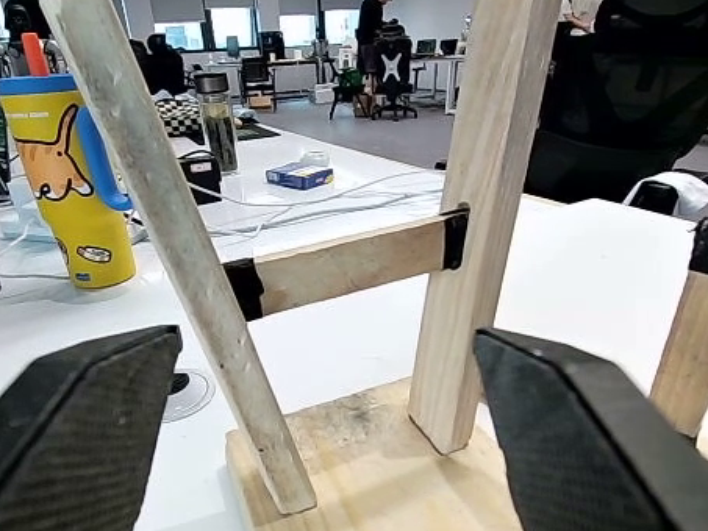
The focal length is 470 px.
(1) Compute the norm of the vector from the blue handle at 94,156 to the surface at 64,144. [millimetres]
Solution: 26 millimetres
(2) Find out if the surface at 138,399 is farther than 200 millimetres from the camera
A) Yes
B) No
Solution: B
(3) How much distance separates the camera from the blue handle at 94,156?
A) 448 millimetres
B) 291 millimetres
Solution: A
